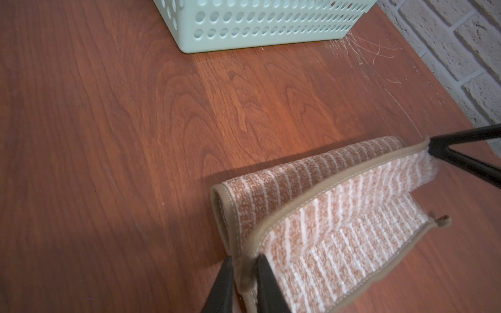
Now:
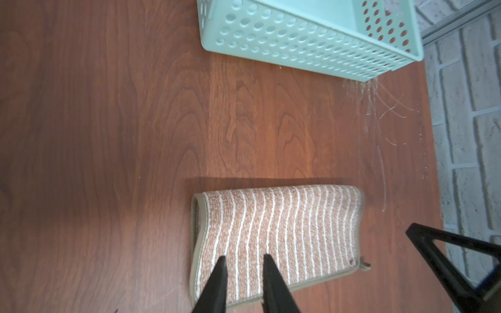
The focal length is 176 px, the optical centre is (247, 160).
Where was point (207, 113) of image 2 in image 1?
[211, 111]
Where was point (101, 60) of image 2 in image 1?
[80, 95]
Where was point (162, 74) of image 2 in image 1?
[150, 89]
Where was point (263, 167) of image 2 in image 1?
[290, 146]
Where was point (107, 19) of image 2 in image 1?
[76, 55]
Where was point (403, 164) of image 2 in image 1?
[417, 97]
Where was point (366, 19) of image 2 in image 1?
out of view
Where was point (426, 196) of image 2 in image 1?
[454, 118]
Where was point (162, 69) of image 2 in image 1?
[149, 84]
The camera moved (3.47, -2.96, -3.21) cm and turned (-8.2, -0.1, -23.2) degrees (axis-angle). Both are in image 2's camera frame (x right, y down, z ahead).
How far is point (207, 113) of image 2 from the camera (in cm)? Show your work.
In image 1: (211, 111)
Lens distortion: small
With the camera's turn undone = (211, 111) rotated by (8.2, 0.1, 23.2) degrees = (238, 72)
Parallax in y = 72 - 113 = -41 px
Pixels from centre = 72 - 160 = -88 px
Depth = (focal length * move down - pixels from centre * move ahead) / parallax = (176 * (-2.96) - (-88) * (-3.21)) / (-41) = (-520.96 - 282.48) / (-41) = -803.44 / (-41) = 19.6 cm
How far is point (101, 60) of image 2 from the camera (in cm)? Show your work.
In image 1: (80, 95)
Lens distortion: small, but non-square pixels can throw off triangulation
Estimated depth ~ 15.9 cm
